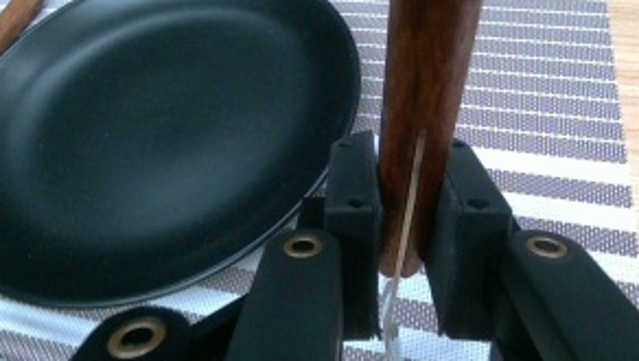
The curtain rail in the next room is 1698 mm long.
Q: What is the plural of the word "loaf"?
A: Loaves
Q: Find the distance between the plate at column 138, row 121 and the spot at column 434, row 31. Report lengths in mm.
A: 228 millimetres
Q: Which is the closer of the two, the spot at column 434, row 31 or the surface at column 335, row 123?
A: The spot at column 434, row 31
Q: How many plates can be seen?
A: There is one plate.
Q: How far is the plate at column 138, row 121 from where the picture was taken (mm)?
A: 260 millimetres
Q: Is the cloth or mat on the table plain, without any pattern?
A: No, it's striped.
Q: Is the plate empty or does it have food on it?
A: Empty
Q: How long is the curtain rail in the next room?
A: The curtain rail is 1698 mm long.
